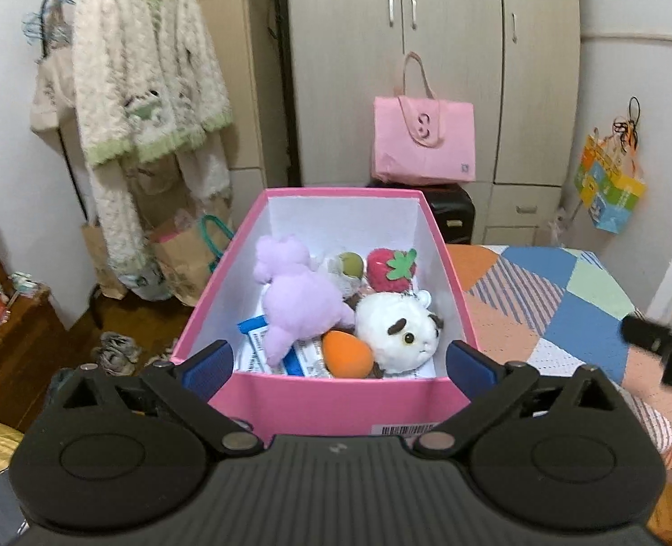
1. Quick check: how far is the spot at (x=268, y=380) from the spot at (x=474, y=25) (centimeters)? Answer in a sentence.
From the spot at (x=268, y=380) to the spot at (x=474, y=25) it is 116.9cm.
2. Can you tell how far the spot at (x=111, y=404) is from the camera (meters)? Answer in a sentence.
The z-distance from the camera to the spot at (x=111, y=404) is 0.062m.
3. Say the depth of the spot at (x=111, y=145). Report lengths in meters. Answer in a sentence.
The camera sees the spot at (x=111, y=145) at a depth of 0.634m.
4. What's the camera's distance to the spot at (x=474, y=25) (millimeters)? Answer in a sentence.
The camera is separated from the spot at (x=474, y=25) by 805mm.
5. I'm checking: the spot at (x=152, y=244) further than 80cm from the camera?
yes
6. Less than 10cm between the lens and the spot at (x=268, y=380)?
no
